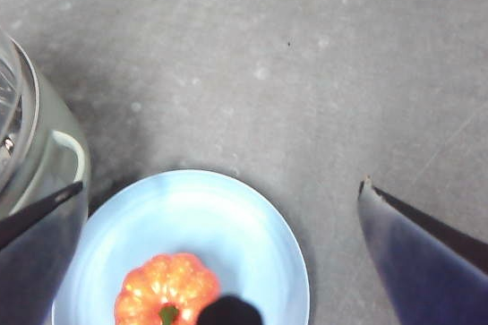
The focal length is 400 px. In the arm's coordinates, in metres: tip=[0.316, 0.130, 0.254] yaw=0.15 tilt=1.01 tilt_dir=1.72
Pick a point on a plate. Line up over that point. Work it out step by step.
Plate: pixel (199, 215)
Spot straight below the gripper: (221, 323)
Error right in the image ≈ -0.020 m
Error up in the image ≈ 0.086 m
Image right, in the arm's axes = (cos(yaw), sin(yaw)) = (cos(0.15), sin(0.15)) = (0.989, 0.149)
Image up, in the arm's axes = (-sin(yaw), cos(yaw)) = (-0.149, 0.989)
Move = error right * image right + error up * image up = -0.020 * (0.989, 0.149) + 0.086 * (-0.149, 0.989) = (-0.033, 0.082) m
Goal = tip + move = (0.316, 0.130) + (-0.033, 0.082) = (0.283, 0.212) m
Length of the move = sqrt((-0.033)^2 + 0.082^2) = 0.088 m
Lined up before moving (within 0.02 m)? 0.088 >= 0.02, so no
